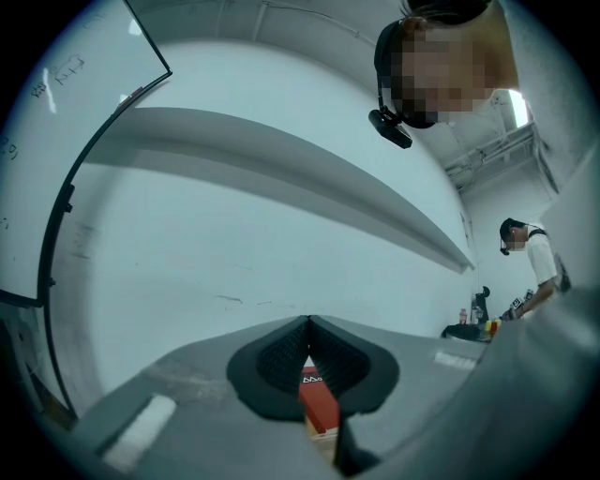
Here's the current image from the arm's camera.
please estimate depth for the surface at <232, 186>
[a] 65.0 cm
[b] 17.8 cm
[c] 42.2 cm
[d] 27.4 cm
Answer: c
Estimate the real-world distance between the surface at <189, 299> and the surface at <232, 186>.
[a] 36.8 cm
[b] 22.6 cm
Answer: a
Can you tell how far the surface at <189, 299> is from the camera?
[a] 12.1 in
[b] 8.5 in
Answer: a
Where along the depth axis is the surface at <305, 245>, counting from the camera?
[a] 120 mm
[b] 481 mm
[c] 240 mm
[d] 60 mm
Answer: b
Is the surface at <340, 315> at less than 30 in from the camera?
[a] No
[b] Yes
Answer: b
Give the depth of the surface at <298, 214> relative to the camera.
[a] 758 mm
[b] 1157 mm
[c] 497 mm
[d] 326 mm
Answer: c
